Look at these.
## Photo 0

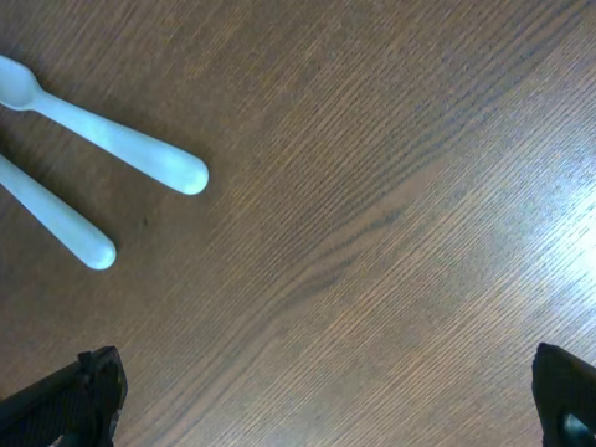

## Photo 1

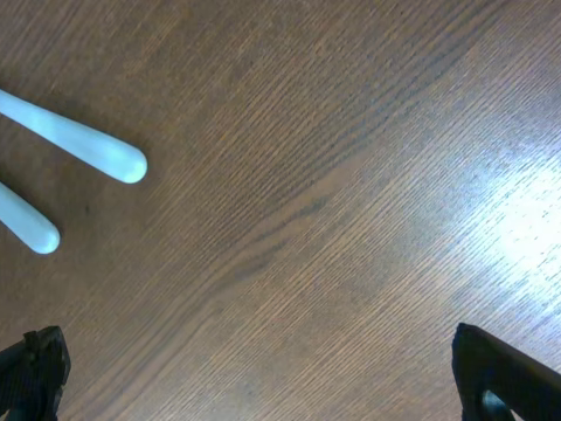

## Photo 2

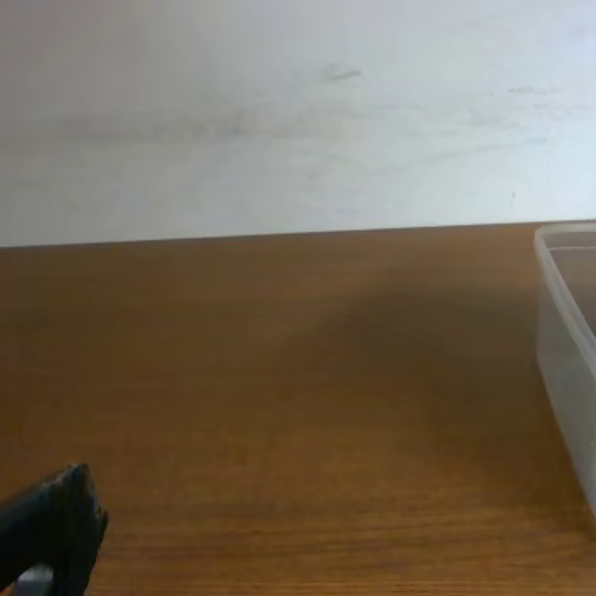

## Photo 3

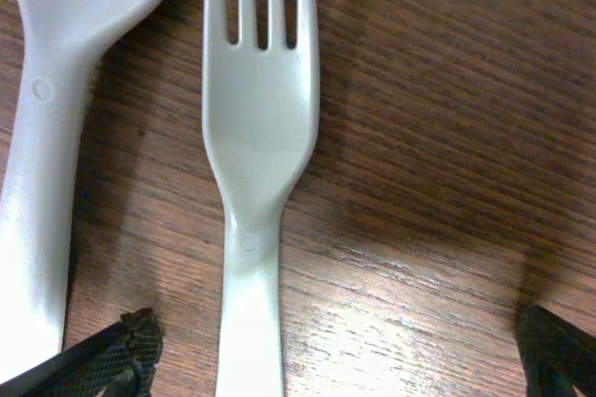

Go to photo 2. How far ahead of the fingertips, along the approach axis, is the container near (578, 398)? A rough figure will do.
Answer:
Approx. 6 inches.
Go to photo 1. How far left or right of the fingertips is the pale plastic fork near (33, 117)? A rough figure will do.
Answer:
Left: 5 inches.
